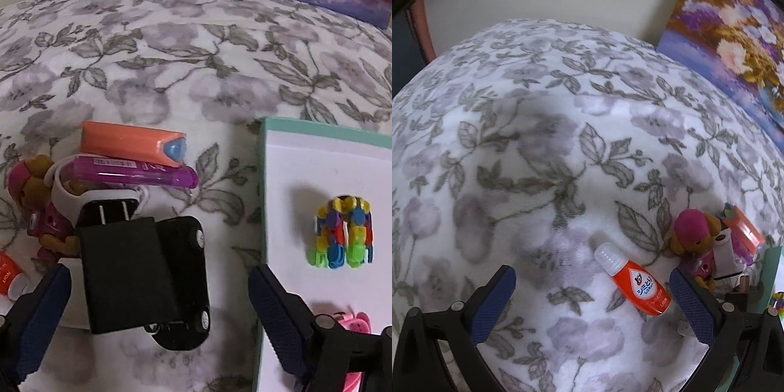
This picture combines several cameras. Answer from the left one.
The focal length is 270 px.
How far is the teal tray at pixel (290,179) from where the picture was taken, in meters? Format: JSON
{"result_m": 0.189}

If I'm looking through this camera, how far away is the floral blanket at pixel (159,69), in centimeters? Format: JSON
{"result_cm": 22.8}

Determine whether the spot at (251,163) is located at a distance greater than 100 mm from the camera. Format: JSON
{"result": true}

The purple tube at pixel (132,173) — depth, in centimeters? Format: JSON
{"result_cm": 15.8}

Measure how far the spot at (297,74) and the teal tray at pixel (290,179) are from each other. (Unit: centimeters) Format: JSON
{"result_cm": 12.5}

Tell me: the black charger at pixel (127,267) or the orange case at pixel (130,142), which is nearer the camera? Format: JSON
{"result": "black charger"}

